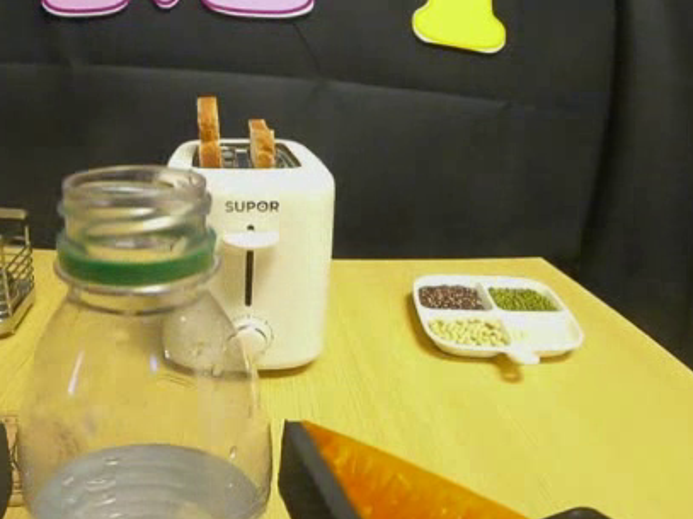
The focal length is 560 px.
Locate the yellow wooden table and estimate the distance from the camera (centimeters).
column 586, row 426, 36.6 centimeters
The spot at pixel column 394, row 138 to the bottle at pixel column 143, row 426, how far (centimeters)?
Around 66.7 centimeters
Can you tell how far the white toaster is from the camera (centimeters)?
Around 36.6 centimeters
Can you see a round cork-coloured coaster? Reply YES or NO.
NO
